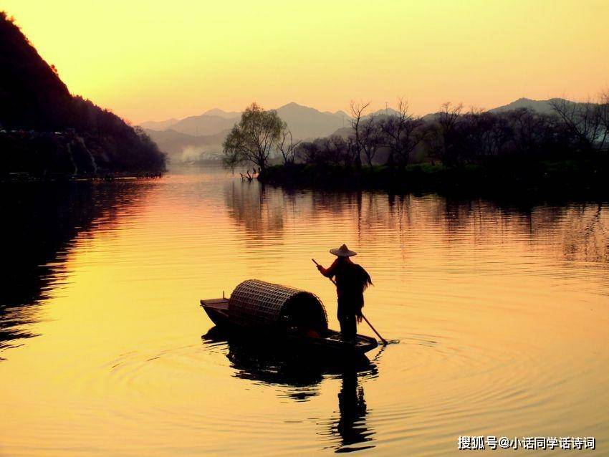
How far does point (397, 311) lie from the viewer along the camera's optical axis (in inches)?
856

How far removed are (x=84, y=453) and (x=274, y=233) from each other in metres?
32.7

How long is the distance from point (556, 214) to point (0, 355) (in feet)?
128

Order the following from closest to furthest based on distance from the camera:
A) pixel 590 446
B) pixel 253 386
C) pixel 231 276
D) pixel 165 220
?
pixel 590 446
pixel 253 386
pixel 231 276
pixel 165 220

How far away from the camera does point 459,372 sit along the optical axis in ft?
51.9

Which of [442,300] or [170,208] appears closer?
[442,300]

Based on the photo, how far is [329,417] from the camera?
13555 millimetres

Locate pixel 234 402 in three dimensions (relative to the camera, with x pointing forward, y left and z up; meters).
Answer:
(14.42, 1.36, -3.39)

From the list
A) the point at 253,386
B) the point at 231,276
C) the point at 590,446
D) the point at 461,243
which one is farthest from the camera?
the point at 461,243

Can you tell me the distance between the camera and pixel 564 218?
151 feet

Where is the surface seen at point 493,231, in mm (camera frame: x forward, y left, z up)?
(40375, -10321, -176)

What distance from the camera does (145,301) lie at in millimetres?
24344

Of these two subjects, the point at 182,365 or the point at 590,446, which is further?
the point at 182,365

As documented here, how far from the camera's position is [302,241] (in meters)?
39.8

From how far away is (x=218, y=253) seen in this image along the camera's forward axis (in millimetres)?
35344

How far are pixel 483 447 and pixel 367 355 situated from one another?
5.72m

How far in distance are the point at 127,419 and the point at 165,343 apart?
17.8 feet

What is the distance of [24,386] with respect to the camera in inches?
617

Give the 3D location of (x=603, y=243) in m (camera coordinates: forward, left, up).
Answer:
(33.97, -13.76, -0.71)

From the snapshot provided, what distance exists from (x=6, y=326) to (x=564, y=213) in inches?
1490

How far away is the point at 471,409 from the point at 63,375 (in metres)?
8.92

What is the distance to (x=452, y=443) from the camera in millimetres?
11953
